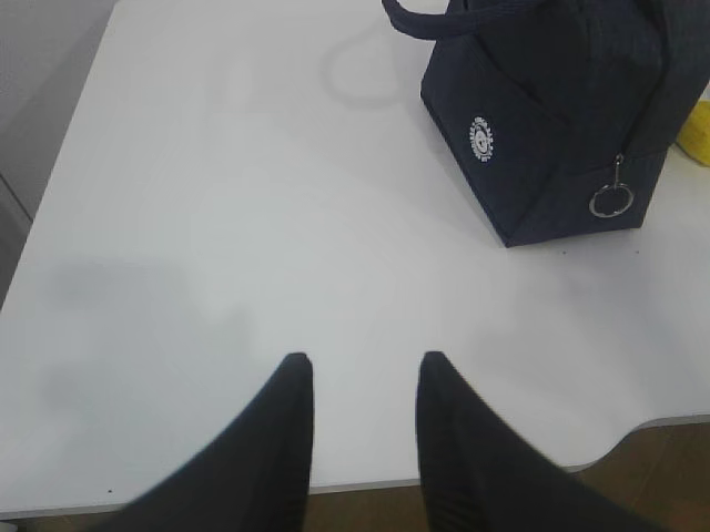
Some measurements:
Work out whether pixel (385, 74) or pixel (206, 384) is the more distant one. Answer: pixel (385, 74)
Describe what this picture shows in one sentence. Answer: A dark navy bag with a strap, a small white emblem and a ring pull sits on a glossy white table, with a bit of something yellow behind it and two dark gripper fingers in the foreground.
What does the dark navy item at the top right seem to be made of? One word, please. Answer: Fabric
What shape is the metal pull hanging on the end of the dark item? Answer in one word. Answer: Ring
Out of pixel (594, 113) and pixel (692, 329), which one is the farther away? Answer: pixel (692, 329)
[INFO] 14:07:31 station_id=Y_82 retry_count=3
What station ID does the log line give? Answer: Y_82
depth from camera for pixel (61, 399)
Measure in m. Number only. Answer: 0.279
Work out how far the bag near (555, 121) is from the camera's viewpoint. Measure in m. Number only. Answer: 0.283
